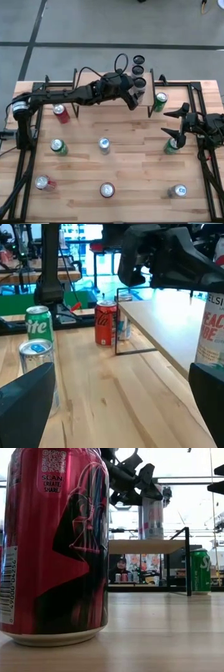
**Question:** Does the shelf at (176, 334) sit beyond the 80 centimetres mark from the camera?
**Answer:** no

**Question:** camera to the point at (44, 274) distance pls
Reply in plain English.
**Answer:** Depth: 63.8 centimetres.

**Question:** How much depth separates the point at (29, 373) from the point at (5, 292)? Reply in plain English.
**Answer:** Around 160.7 centimetres deeper.

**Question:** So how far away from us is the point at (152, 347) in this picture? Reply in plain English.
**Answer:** About 64.1 centimetres from the camera.

